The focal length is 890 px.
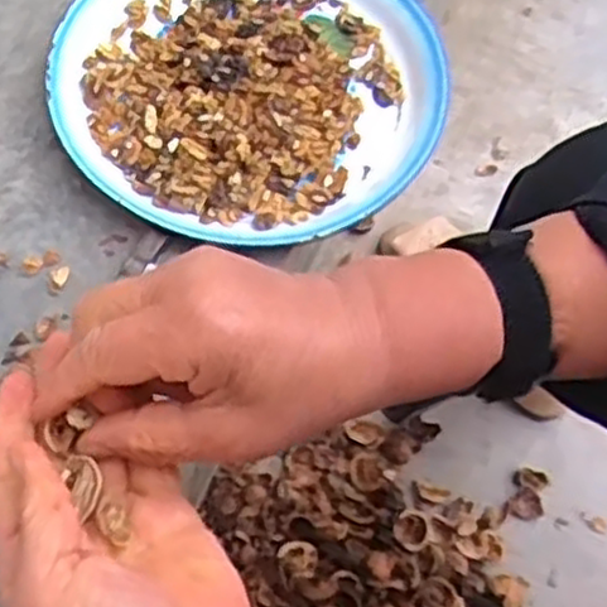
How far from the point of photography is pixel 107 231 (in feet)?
2.40

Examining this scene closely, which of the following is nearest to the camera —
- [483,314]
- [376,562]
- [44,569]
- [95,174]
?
[44,569]

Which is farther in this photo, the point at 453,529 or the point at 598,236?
the point at 453,529

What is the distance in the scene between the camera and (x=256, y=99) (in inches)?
30.05

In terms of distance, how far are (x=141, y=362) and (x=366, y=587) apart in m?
0.53

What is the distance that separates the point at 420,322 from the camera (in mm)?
358

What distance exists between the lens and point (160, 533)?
13.82 inches

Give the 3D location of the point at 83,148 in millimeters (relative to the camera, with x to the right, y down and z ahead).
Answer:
(-189, -133, 741)

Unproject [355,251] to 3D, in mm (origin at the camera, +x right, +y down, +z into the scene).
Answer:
(56, -58, 986)

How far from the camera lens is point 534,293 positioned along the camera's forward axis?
0.37 meters

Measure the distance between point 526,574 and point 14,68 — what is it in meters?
0.66

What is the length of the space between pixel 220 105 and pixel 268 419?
0.47 meters

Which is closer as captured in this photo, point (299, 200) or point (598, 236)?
point (598, 236)

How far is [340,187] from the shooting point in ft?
2.50

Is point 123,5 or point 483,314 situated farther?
point 123,5

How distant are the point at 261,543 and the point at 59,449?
0.49 meters

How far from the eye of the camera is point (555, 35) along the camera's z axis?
45.84 inches

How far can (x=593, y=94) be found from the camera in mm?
1119

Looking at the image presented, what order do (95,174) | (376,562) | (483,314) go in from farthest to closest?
(376,562)
(95,174)
(483,314)

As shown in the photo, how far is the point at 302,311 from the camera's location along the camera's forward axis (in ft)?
1.12

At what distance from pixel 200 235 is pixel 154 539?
38.8 centimetres

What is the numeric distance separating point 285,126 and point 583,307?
0.44m

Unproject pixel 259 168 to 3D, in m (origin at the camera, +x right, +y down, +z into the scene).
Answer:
(-0.038, -0.115, 0.747)
